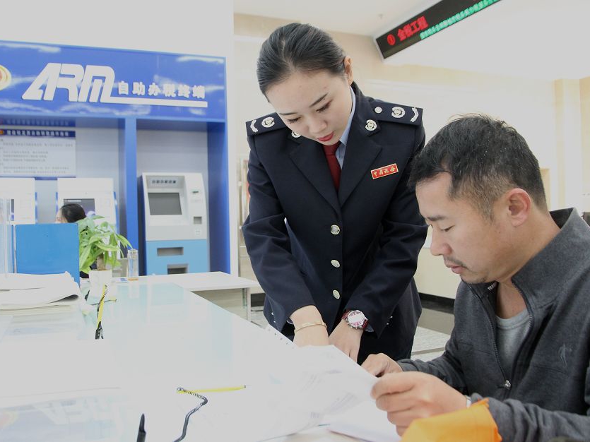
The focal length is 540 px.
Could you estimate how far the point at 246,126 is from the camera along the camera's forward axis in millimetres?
1583

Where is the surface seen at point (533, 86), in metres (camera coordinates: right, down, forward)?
(3.73, -2.11, 8.41)

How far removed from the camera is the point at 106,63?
441 cm

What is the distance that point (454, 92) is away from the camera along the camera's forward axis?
7.78m

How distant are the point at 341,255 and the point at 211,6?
4083 millimetres

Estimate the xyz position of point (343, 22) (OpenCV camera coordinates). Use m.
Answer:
(0.59, -2.43, 6.59)

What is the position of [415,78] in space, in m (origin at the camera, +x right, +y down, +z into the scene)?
(1.68, -1.99, 7.50)

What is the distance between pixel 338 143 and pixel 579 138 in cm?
862

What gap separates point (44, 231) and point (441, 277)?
16.0ft

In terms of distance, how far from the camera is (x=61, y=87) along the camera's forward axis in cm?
431

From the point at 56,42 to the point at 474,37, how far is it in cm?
451

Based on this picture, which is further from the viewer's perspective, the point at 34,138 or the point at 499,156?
the point at 34,138

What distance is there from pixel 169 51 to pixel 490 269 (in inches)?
173

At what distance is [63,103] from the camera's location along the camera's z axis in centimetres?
432

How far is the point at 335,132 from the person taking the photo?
1.35 m

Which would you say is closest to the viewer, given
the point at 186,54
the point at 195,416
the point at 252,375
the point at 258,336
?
the point at 195,416

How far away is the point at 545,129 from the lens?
8.58 metres

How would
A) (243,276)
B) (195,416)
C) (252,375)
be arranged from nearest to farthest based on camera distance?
(195,416) < (252,375) < (243,276)

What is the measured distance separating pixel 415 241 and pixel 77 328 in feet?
3.16

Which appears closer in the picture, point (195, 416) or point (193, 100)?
point (195, 416)

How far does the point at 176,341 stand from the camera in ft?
4.79

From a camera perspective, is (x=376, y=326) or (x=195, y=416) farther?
(x=376, y=326)

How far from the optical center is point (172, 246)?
4.73 metres
